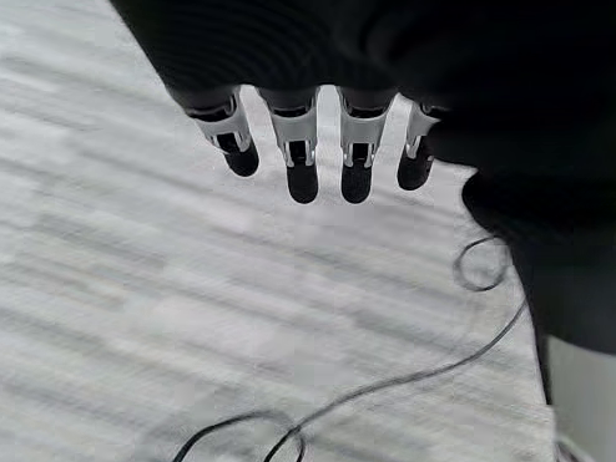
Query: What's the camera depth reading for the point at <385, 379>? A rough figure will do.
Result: 65 centimeters, roughly.
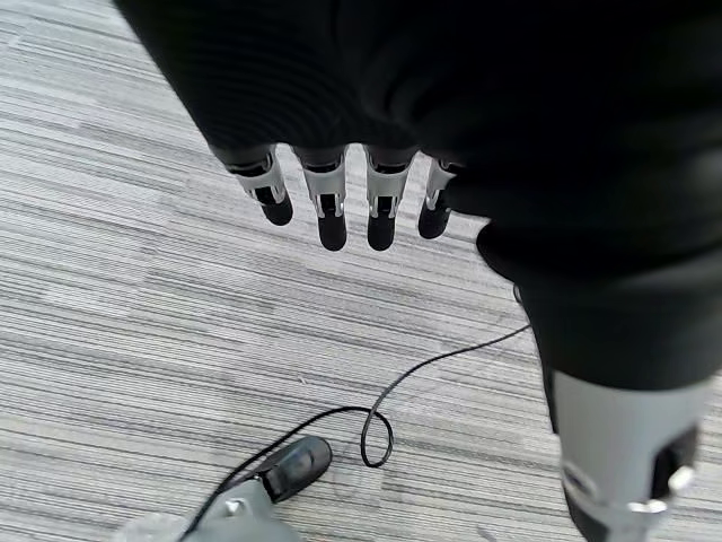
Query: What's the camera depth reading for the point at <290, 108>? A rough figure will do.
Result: 8 centimeters, roughly.
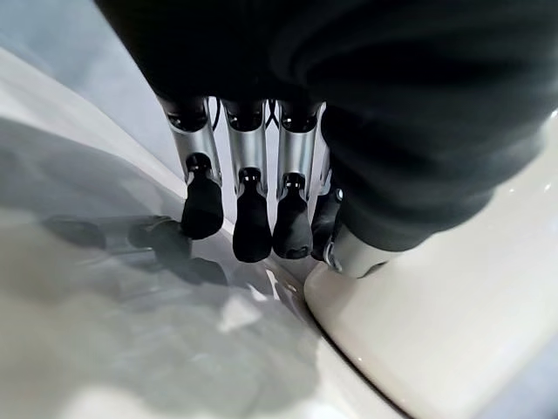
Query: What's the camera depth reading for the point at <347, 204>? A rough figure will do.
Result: 9 centimeters, roughly.
